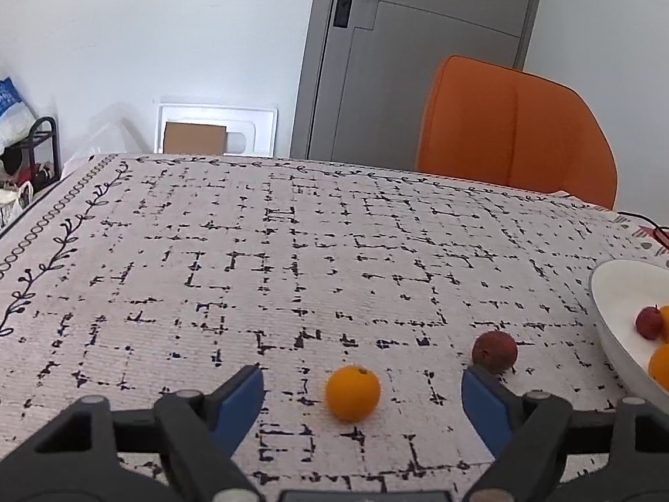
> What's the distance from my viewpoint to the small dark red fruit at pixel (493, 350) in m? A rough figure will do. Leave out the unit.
0.22
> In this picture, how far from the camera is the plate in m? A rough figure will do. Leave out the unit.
0.30
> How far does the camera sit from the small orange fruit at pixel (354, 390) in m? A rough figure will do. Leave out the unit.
0.18
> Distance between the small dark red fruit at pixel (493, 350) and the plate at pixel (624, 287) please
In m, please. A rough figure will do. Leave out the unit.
0.16
